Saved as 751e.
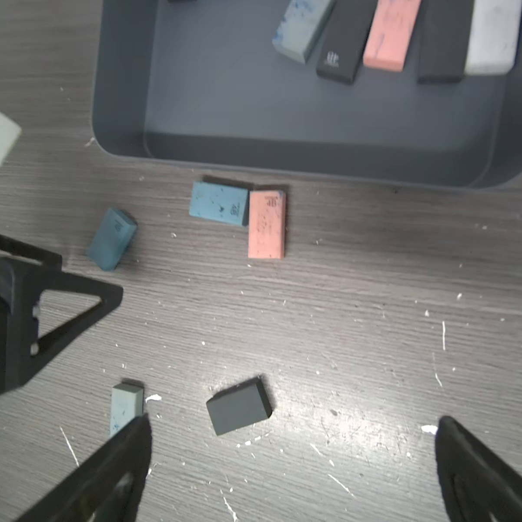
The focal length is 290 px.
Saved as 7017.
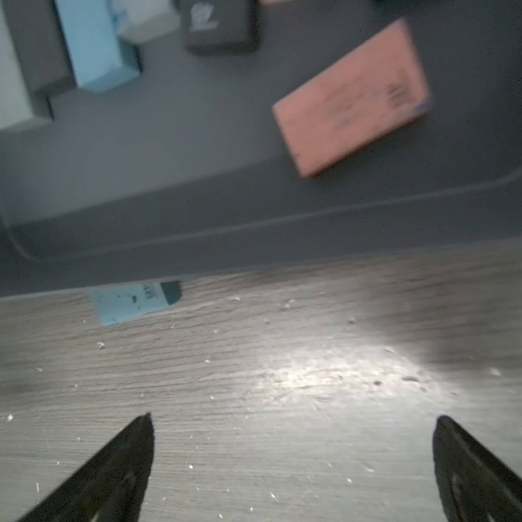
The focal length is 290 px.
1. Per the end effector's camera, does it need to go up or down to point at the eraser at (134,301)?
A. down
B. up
B.
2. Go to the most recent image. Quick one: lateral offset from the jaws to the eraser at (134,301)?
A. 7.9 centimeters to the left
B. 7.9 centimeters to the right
A.
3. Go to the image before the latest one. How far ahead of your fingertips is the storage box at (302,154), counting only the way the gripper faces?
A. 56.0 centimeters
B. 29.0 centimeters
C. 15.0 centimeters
C.
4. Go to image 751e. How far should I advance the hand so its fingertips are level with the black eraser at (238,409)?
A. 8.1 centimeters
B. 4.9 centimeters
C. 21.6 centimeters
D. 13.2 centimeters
A.
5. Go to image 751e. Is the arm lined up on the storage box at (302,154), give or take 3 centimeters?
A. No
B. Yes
A.
